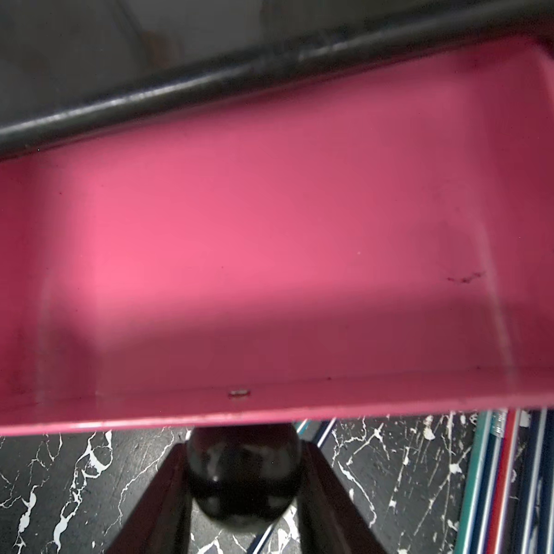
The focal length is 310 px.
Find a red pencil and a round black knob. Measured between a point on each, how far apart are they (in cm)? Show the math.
Red pencil: pixel (512, 424), depth ≈ 19.3 cm
Round black knob: pixel (244, 462), depth ≈ 7.4 cm
Difference in the image plane ≈ 17.2 cm
Depth difference = 19.3 - 7.4 = 11.9 cm
Straight-line distance = √(difference in the image plane² + depth difference²) = √(17.2² + 11.9²) = 20.9 cm
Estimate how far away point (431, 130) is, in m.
0.10
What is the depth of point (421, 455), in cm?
20.4
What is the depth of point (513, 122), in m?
0.08
